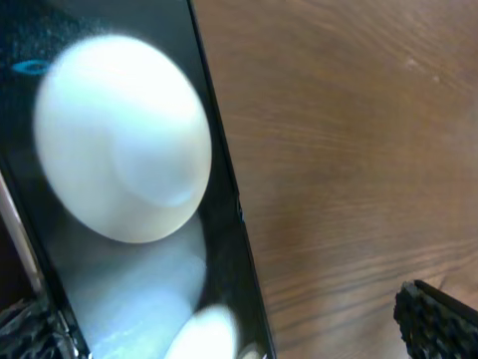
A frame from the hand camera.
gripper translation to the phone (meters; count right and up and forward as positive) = -0.056, +0.069, +0.009
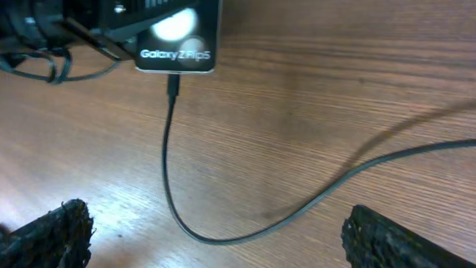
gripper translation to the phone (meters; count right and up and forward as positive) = -0.036, +0.033, +0.160
